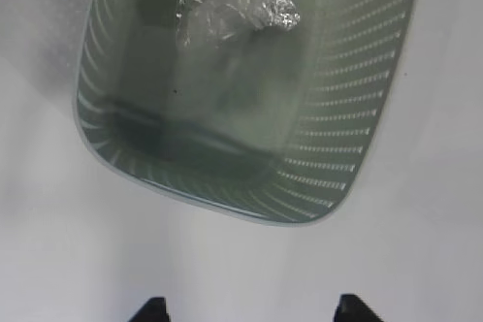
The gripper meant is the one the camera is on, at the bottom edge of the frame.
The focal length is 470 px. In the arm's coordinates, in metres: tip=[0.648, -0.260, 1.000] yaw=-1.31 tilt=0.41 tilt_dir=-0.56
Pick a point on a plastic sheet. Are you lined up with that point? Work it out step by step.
Plastic sheet: pixel (234, 14)
Spot straight below the gripper: (148, 204)
Offset right in the image: about 0.053 m
Offset up in the image: about 0.117 m
Image right, in the arm's axes = (cos(yaw), sin(yaw)) = (cos(-1.31), sin(-1.31)) = (0.258, -0.966)
Image up, in the arm's axes = (-sin(yaw), cos(yaw)) = (0.966, 0.258)
Move = offset right * image right + offset up * image up = 0.053 * (0.258, -0.966) + 0.117 * (0.966, 0.258) = (0.127, -0.021) m
New position = tip + move = (0.648, -0.260) + (0.127, -0.021) = (0.775, -0.281) m
Length of the move = sqrt(0.127^2 + (-0.021)^2) = 0.129 m
Lined up (within 0.02 m)? 0.129 >= 0.02, so no
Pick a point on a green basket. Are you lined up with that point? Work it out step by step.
Green basket: pixel (331, 179)
Spot straight below the gripper: (148, 204)
Offset right in the image: about 0.095 m
Offset up in the image: about 0.019 m
Image right, in the arm's axes = (cos(yaw), sin(yaw)) = (cos(-1.31), sin(-1.31)) = (0.258, -0.966)
Image up, in the arm's axes = (-sin(yaw), cos(yaw)) = (0.966, 0.258)
Move = offset right * image right + offset up * image up = 0.095 * (0.258, -0.966) + 0.019 * (0.966, 0.258) = (0.043, -0.087) m
New position = tip + move = (0.648, -0.260) + (0.043, -0.087) = (0.691, -0.347) m
Length of the move = sqrt(0.043^2 + (-0.087)^2) = 0.097 m
Lined up (within 0.02 m)? 0.097 >= 0.02, so no
